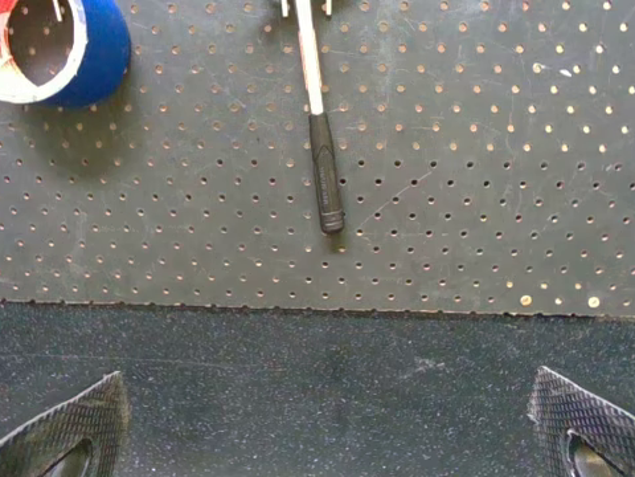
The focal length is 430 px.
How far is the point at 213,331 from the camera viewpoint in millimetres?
336

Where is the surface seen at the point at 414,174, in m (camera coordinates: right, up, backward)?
(0.070, 0.046, -0.310)

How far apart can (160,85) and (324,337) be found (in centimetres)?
21.7

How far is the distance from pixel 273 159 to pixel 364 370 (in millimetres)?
163

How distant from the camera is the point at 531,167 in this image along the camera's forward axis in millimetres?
300

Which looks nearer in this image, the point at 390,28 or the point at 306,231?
the point at 390,28

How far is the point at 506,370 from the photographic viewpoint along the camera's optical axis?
0.959 feet

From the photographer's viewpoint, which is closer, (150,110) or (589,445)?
(589,445)

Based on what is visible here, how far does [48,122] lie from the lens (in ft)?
1.074

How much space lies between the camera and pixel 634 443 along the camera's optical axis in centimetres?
6.7

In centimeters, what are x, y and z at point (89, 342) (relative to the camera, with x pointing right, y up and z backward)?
(-17.4, -8.0, -33.4)

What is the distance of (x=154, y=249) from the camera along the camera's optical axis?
0.351 metres

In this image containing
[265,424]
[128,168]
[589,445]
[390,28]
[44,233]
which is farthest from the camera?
[44,233]

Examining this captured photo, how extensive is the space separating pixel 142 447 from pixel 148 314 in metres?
0.127

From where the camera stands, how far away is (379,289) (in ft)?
1.116

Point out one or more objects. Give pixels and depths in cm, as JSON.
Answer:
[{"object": "hammer", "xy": [318, 119], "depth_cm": 29.7}]

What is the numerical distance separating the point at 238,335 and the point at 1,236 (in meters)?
0.217

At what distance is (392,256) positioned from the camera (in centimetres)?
33.1
